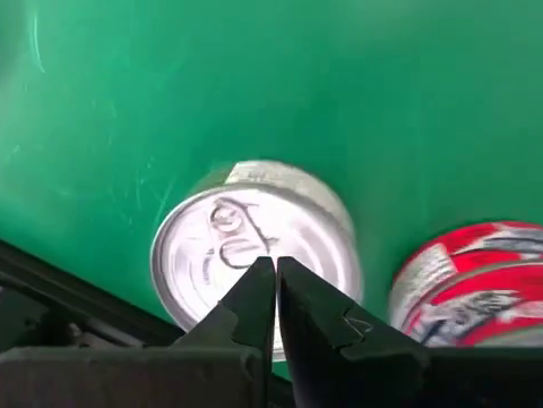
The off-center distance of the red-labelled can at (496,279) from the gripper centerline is 7.4 cm to the right.
